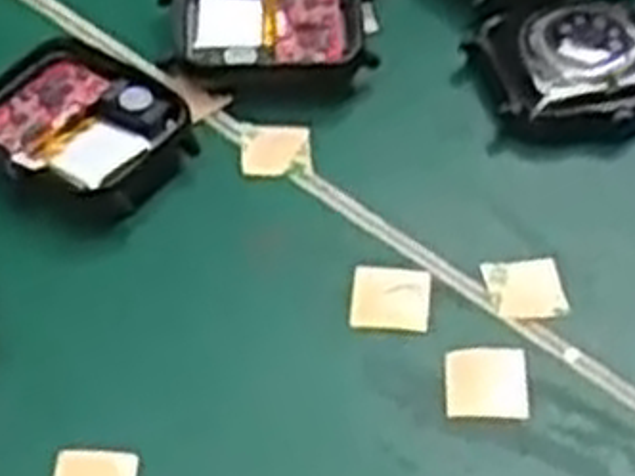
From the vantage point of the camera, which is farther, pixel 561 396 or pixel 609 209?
pixel 609 209

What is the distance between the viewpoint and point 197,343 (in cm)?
29.2

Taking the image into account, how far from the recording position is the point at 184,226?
0.31m

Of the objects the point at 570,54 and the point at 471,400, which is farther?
the point at 570,54

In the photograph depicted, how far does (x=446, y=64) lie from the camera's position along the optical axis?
0.34 metres

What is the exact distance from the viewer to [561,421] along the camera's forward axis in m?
0.28

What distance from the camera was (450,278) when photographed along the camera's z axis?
0.30m

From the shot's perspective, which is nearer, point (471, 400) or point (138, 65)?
point (471, 400)

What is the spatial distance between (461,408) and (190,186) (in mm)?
78

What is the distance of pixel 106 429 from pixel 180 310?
3.1 centimetres

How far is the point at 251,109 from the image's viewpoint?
336mm

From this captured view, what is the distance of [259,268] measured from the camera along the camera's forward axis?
1.001ft

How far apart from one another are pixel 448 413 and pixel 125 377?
63 mm

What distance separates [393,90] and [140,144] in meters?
0.06

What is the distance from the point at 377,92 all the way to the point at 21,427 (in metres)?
0.12

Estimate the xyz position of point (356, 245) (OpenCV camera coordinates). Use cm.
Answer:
(0.8, 0.2, 30.9)

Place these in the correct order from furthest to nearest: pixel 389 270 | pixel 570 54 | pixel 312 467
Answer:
pixel 570 54
pixel 389 270
pixel 312 467

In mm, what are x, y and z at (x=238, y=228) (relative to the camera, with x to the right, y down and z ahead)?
(-17, -2, 312)

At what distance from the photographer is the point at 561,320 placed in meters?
0.30

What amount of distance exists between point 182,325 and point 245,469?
0.118 ft

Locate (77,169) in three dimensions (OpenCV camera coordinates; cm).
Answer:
(-5.0, -1.5, 30.8)

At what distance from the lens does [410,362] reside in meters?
0.29

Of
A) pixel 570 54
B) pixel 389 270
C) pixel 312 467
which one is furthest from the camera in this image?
pixel 570 54
